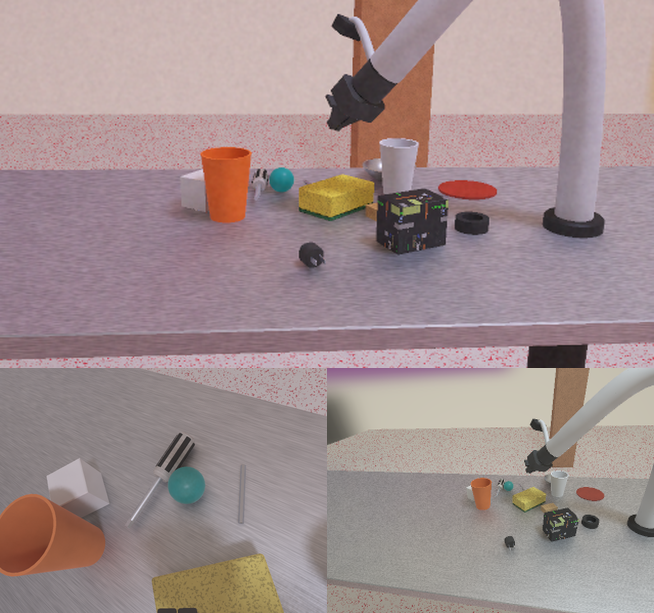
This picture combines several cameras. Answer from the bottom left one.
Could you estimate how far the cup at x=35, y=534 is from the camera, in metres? 0.274m
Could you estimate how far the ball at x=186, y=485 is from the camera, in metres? 0.254m
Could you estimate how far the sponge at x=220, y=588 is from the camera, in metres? 0.212m
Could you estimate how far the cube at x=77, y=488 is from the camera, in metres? 0.285m
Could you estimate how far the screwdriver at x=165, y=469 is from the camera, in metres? 0.288m
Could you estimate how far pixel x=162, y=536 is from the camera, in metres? 0.288m
